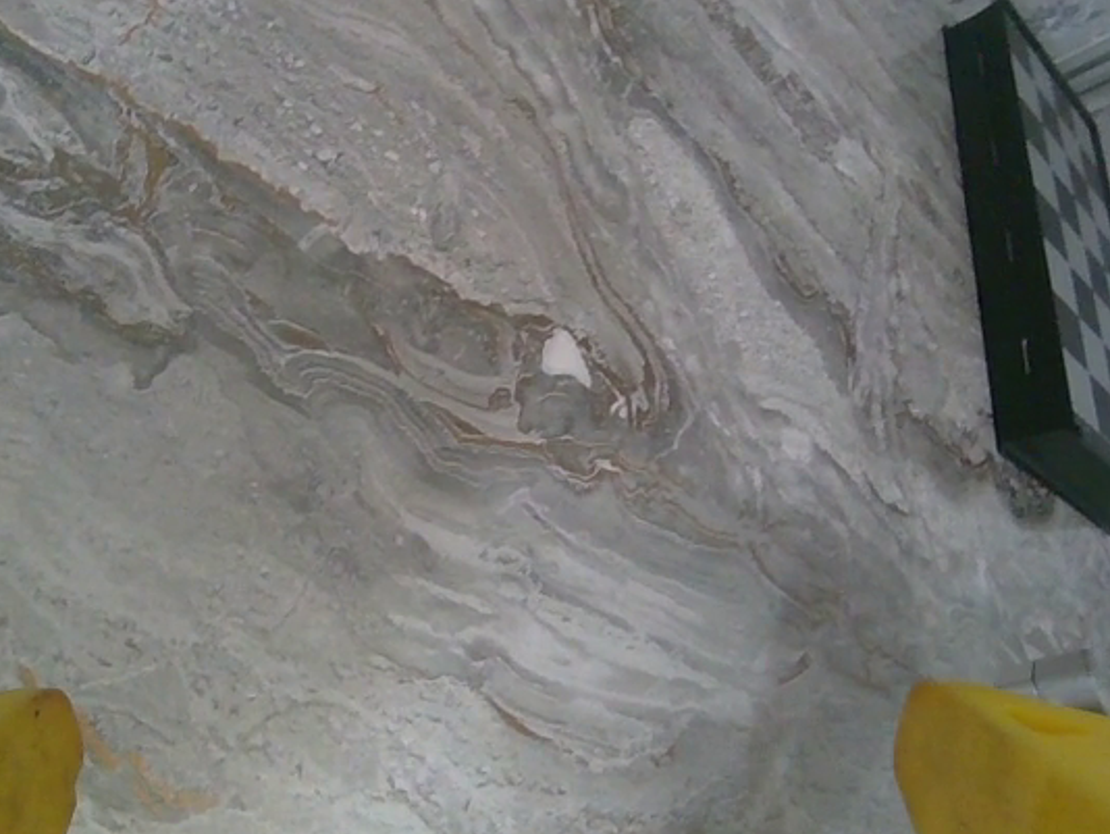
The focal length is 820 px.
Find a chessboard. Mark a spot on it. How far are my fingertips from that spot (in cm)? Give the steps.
Where the fingertips would meet: at (483, 732), depth ≈ 9.3 cm
Chessboard: at (1044, 279), depth ≈ 48.8 cm
Ahead = object depth - fingertip depth = 48.8 - 9.3 = 39.5 cm
Right of the fingertips ≈ 34.5 cm
Down from the fingertips ≈ -12.3 cm
Straight-line distance = sqrt(ahead^2 + right^2 + down^2) = sqrt(39.5^2 + 34.5^2 + (-12.3)^2) = 53.9 cm
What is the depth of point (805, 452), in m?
0.343
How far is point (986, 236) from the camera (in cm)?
52.9
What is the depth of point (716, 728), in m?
0.266
